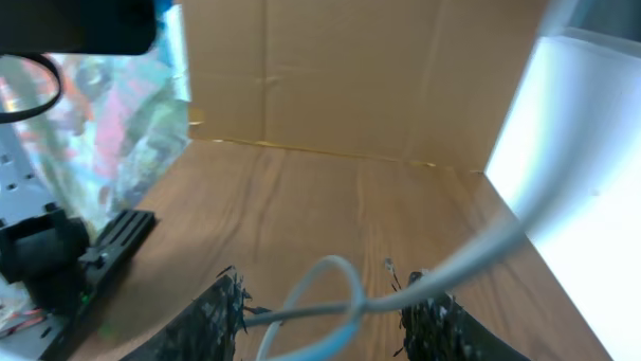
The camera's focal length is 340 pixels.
Question: What's the 3D distance point (x=259, y=85) to point (x=529, y=301)? [millimeters]
Answer: 732 mm

Question: What's the 3D distance point (x=148, y=157) to point (x=353, y=180)? [millimeters]
Answer: 625 mm

Question: What's the 3D distance point (x=213, y=147) to point (x=465, y=37)? [millimeters]
Answer: 675 mm

Question: Determine whether point (x=529, y=301) is positioned at a distance of less than 300 mm from the camera. Reply YES or NO.
Answer: NO

